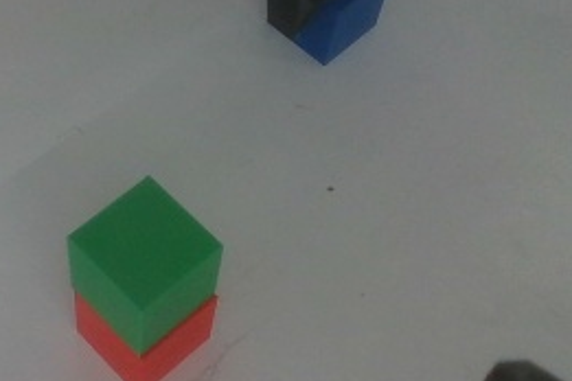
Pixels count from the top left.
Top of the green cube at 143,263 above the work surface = 12.0 cm
